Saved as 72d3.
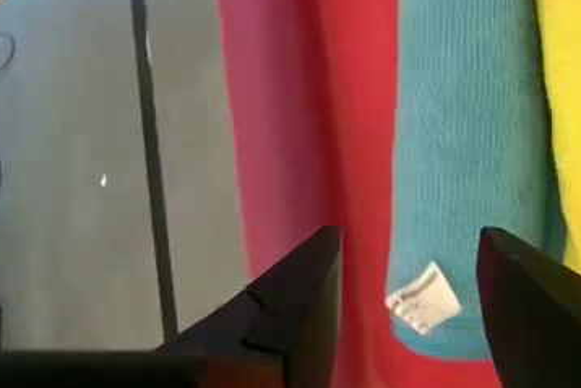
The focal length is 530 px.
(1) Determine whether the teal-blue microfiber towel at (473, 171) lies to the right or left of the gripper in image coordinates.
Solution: right
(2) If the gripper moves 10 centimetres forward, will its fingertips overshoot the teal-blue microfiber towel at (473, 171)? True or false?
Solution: true
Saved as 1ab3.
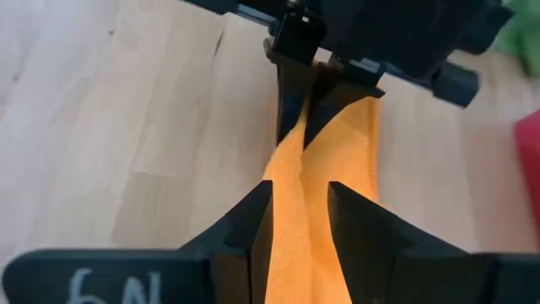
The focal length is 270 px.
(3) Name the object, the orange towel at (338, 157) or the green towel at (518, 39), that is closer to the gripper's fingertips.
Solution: the orange towel
